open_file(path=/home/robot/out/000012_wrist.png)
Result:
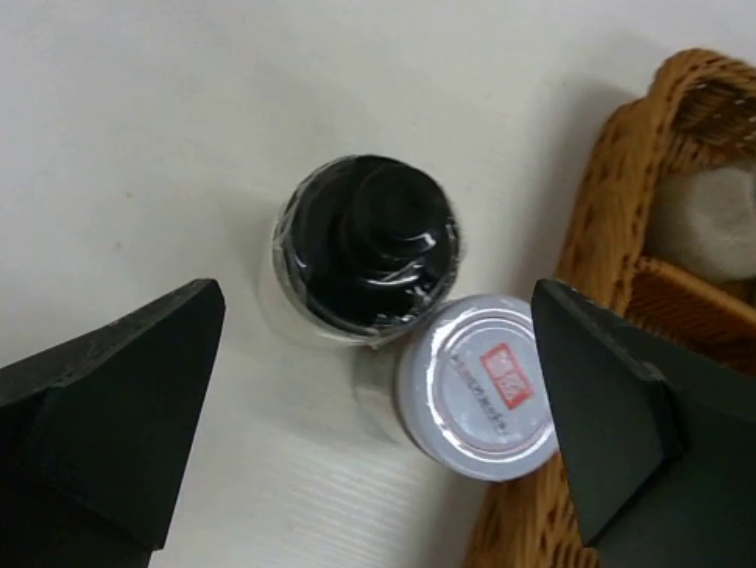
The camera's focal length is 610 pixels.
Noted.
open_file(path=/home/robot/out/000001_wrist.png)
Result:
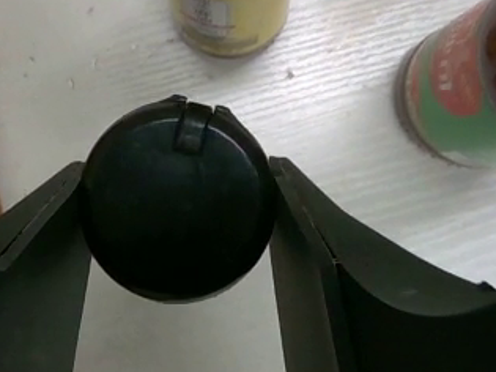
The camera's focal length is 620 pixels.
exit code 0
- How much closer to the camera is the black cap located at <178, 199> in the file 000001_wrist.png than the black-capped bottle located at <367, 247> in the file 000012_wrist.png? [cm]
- 3.2cm
